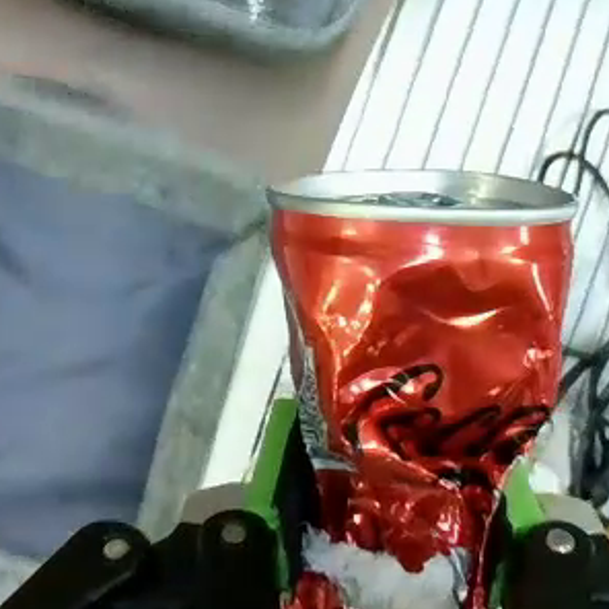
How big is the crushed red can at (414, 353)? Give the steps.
Physical span ≈ 7.2 cm
Endpoints: (405, 565), (423, 171)
Apparent span = √((423 - 405)² + (565 - 171)²) = 394 px
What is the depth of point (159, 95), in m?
0.384
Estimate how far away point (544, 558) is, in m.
0.102
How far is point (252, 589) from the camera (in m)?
0.095
